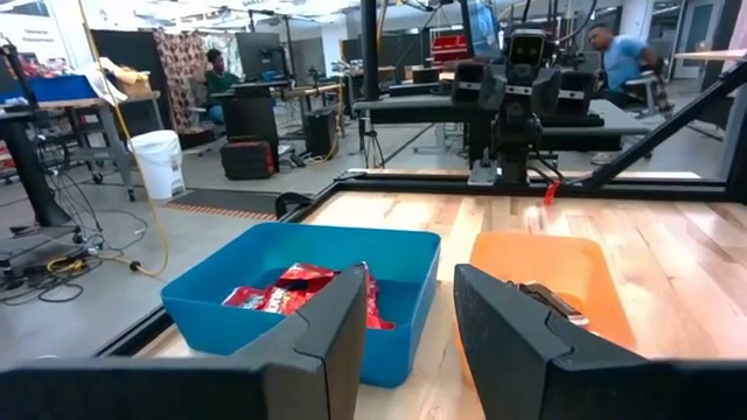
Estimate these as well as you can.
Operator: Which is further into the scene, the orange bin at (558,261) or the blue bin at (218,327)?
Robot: The orange bin.
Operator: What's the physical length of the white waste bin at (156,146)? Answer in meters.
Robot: 0.684 m.
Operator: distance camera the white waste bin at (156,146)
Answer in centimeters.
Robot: 377.6 cm.
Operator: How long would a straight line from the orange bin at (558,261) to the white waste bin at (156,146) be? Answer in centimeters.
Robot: 419.8 cm.
